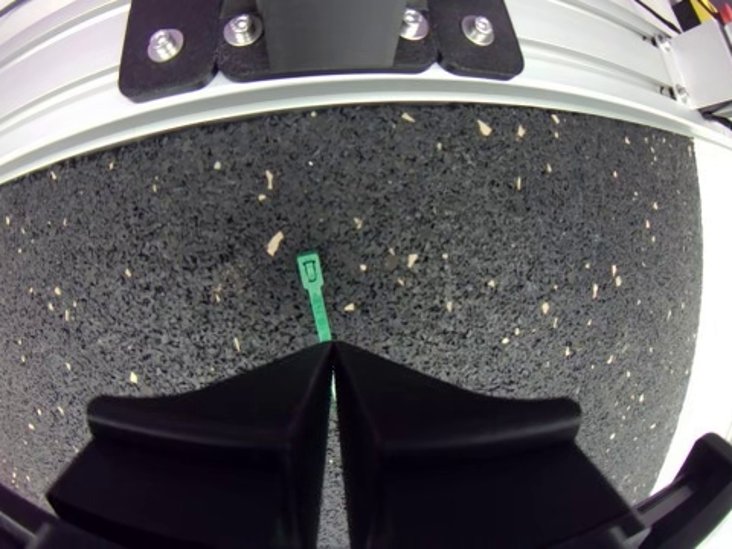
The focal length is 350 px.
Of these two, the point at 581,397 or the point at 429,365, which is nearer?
the point at 429,365

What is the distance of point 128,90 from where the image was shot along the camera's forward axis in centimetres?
8.9

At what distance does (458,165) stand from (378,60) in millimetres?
61

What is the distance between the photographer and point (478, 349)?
153 millimetres

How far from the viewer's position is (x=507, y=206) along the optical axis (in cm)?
14.8

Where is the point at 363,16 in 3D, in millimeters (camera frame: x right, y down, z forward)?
(1, -71, 76)

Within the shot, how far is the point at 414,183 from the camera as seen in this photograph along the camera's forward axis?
0.460 feet

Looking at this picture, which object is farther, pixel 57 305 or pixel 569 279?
pixel 569 279

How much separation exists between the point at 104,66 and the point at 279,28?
0.279ft

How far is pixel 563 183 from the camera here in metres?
0.153

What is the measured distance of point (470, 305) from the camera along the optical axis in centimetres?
15.0

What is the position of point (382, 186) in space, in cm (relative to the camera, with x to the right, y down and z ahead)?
(0.7, -3.6, 13.8)

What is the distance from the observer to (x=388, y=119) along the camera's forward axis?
13.5 centimetres

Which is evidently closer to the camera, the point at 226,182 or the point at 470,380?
the point at 226,182

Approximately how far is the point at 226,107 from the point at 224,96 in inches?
0.46

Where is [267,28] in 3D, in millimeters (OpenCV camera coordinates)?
(-26, -69, 76)

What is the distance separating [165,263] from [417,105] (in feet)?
0.414

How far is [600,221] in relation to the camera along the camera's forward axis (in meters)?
0.160

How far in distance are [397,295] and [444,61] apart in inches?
3.73

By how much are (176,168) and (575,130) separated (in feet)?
0.652

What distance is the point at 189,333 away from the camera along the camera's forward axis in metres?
0.131
